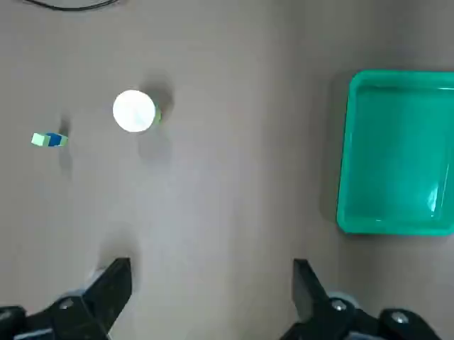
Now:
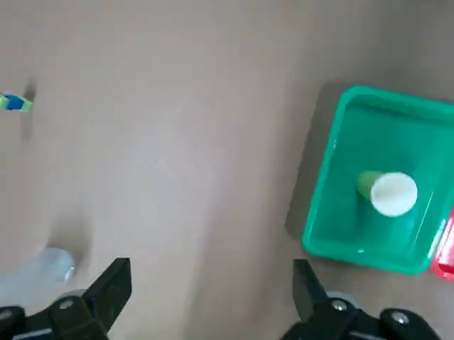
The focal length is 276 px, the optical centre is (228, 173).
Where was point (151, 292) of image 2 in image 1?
[202, 296]
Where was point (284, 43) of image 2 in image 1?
[290, 44]
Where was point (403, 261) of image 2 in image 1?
[434, 225]
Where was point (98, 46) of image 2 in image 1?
[121, 75]
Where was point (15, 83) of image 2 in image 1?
[50, 122]
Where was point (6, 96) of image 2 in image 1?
[47, 134]
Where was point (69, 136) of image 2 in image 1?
[106, 161]
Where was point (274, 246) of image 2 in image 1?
[311, 231]
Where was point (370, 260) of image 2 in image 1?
[404, 228]
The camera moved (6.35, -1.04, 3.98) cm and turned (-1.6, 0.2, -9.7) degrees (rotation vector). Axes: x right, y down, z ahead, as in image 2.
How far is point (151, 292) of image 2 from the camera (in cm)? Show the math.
Match in image 1: (202, 296)
Lens distortion: small
Corrected for the turn = (202, 296) rotated by (1.6, -0.2, 9.7) degrees = (182, 281)
Shift in x = 182 − 151 = 31 px
Pixels from centre = 182 − 228 = -46 px
Depth = (focal length × move right − pixels from centre × move ahead) / shift = (276 × 6.35 − (-46) × 3.98) / 31 = (1752.6 − (-183.08)) / 31 = 1935.68 / 31 = 62.4 cm
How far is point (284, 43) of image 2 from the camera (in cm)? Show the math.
Match in image 1: (290, 44)
Lens distortion: small
Corrected for the turn = (290, 44) rotated by (1.6, -0.2, 9.7) degrees = (312, 47)
Shift in x = 312 − 284 = 28 px
Pixels from centre = 312 − 228 = 84 px
Depth = (focal length × move right − pixels from centre × move ahead) / shift = (276 × 6.35 − 84 × 3.98) / 28 = (1752.6 − 334.32) / 28 = 1418.28 / 28 = 50.7 cm
